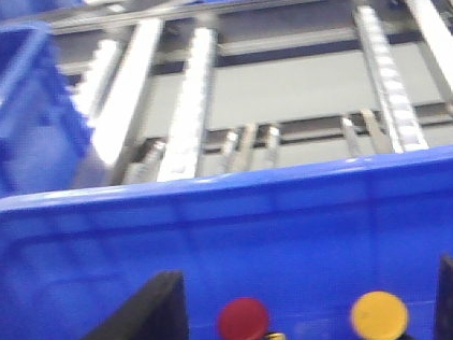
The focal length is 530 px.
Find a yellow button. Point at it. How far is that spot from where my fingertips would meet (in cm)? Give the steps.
Where the fingertips would meet: at (312, 304), depth ≈ 11.7 cm
Yellow button: at (378, 313), depth ≈ 37.1 cm
Forward = object depth − fingertip depth = 37.1 − 11.7 = 25.4 cm
Right of the fingertips ≈ 5.2 cm
Down from the fingertips ≈ 7.6 cm
Distance = √(forward² + right² + down²) = √(25.4² + 5.2² + 7.6²) = 27.0 cm
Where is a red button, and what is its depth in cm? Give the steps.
Pixel: (244, 319)
Edge pixels: (217, 322), (268, 322)
Size in pixels = 268 − 217 = 51 px
Actual size ≈ 3.8 cm
Depth = focal length × actual size / size in pixels = 530 × 3.8 / 51 = 39.5 cm
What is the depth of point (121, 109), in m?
0.776
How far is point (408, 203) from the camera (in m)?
0.386
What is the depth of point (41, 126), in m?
0.581
